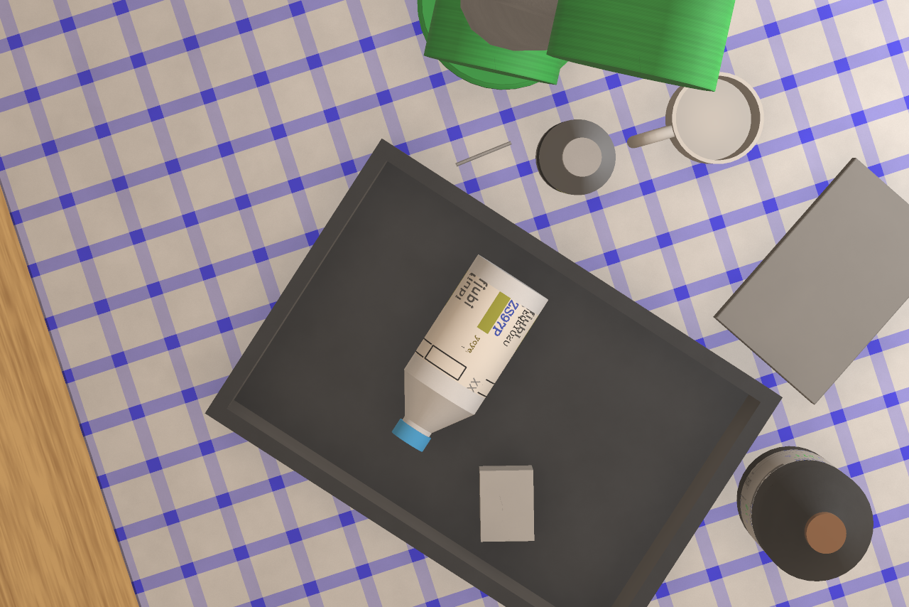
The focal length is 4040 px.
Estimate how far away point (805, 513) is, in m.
3.06
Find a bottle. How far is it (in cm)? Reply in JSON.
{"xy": [575, 157], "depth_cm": 310.2}
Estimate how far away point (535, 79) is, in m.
3.22
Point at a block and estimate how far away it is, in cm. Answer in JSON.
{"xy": [506, 503], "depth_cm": 328.8}
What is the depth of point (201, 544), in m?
3.34
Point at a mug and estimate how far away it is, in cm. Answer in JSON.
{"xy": [710, 121], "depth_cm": 332.9}
